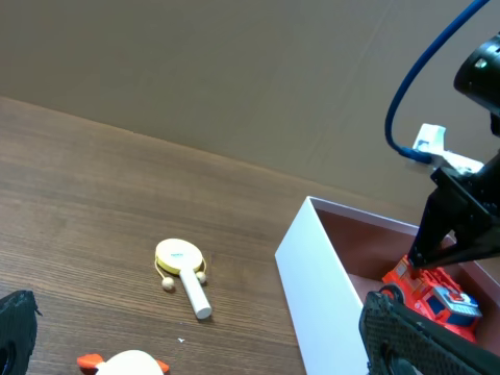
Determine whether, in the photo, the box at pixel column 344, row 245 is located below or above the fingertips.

In the photo, the box at pixel column 344, row 245 is above the fingertips.

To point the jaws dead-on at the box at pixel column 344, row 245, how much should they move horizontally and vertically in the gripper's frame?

The gripper should go 16.8cm right and 16.4cm down.

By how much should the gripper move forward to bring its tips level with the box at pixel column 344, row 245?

Something like 25.8cm.

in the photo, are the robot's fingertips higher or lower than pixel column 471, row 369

The robot's fingertips are higher in the photo.

